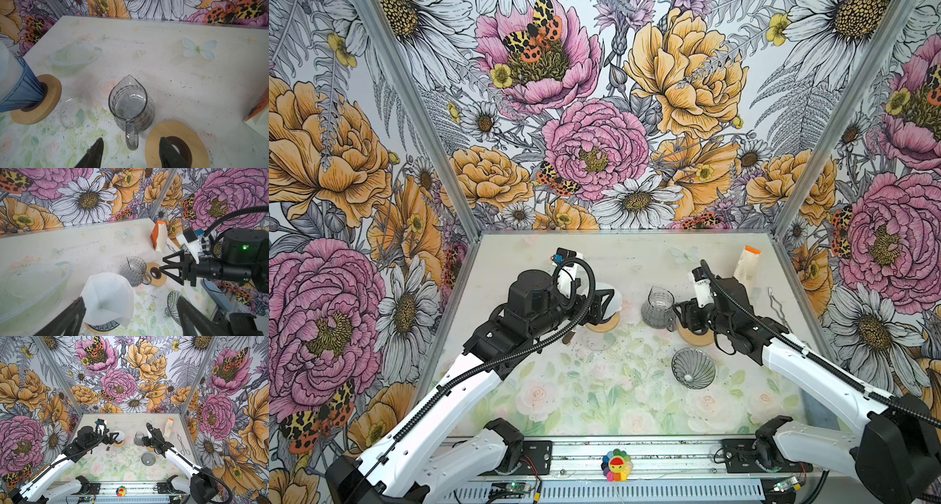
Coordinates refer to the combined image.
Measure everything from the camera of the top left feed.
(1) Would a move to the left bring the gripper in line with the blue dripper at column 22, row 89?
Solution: Yep.
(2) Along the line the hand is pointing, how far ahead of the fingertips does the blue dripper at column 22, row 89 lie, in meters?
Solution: 0.064
